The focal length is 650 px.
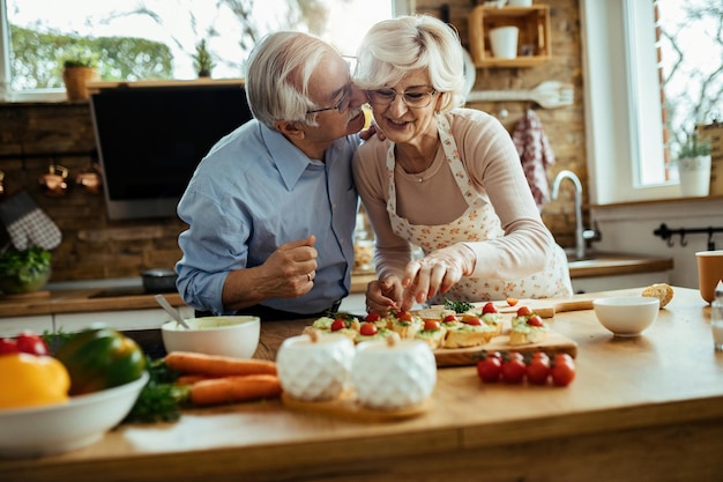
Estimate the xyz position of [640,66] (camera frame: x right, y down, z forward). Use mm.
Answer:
(1580, -988, 3699)

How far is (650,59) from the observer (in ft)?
12.0

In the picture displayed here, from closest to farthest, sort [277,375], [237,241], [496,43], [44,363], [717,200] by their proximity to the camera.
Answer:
1. [44,363]
2. [277,375]
3. [237,241]
4. [717,200]
5. [496,43]

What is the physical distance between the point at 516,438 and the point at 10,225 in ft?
10.6

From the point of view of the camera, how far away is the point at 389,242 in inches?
84.9

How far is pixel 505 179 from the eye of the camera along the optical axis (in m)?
1.77

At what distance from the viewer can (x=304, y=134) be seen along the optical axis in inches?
74.2

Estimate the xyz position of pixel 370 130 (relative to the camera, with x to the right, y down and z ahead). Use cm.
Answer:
(3, -36, 214)

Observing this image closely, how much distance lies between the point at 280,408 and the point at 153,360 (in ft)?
1.43

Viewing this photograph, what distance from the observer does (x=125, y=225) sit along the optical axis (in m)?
3.57

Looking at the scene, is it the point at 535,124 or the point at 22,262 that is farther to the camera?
the point at 535,124

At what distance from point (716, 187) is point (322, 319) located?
233cm

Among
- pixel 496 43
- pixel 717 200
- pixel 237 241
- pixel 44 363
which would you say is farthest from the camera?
pixel 496 43

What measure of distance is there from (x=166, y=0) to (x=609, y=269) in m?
2.77

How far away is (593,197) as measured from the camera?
3.91m

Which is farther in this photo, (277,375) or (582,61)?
(582,61)

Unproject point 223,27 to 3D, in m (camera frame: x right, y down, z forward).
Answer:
(-0.78, -1.20, 3.67)

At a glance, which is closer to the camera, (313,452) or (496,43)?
(313,452)

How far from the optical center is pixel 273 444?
2.84 ft

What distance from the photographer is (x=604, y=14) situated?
3824mm

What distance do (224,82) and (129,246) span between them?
3.48ft

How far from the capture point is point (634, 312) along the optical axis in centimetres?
138

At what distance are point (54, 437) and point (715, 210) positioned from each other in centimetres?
289
